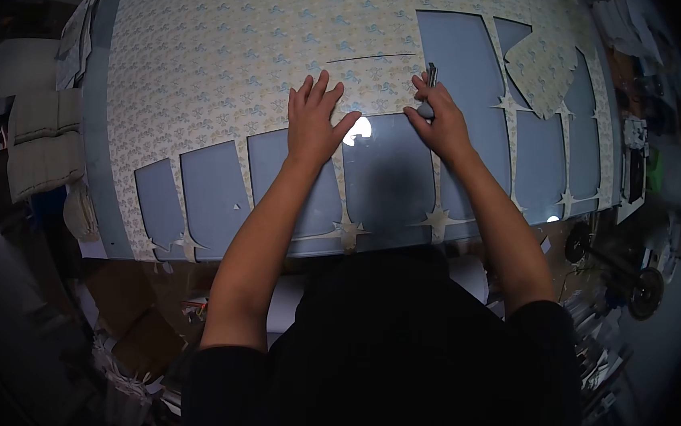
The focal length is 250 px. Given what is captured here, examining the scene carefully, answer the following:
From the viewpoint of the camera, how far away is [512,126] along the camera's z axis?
0.396 metres

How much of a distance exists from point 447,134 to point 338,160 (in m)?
0.201

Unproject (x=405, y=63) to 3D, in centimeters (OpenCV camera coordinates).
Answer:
(12.2, -27.3, 38.5)

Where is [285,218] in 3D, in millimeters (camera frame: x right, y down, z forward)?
(-80, 9, 353)

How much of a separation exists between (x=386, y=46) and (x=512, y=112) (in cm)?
29.0

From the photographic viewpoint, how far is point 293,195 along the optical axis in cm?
36.6

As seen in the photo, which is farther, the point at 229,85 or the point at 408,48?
the point at 229,85

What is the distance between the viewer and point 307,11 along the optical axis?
0.361 metres

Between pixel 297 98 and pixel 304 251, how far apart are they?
29.7cm

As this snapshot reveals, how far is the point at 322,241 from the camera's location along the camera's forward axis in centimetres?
48.8

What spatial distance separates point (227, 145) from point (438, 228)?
0.455m

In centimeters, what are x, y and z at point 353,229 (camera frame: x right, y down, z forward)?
(2.5, 3.1, 47.3)

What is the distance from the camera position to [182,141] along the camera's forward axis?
0.451 m

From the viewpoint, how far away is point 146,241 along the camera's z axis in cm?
52.5

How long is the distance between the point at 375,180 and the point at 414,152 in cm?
9.6

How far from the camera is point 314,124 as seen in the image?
0.380 m

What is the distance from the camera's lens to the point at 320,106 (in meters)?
0.380

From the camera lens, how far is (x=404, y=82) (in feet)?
1.298

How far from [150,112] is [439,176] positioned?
0.674 meters
